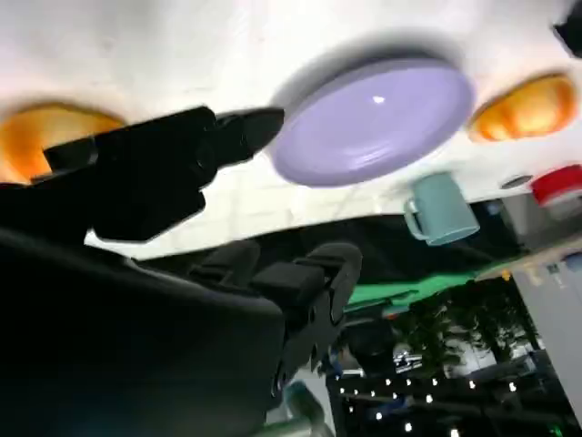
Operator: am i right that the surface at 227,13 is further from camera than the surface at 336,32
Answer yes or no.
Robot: No.
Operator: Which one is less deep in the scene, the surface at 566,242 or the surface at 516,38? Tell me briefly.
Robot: Should be the surface at 516,38.
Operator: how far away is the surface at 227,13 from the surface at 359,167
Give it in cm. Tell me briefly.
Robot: roughly 25.6cm
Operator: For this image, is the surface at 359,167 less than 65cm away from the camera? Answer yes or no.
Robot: Yes.
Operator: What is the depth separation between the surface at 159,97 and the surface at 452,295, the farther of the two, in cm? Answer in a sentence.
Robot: That's about 385.3cm.
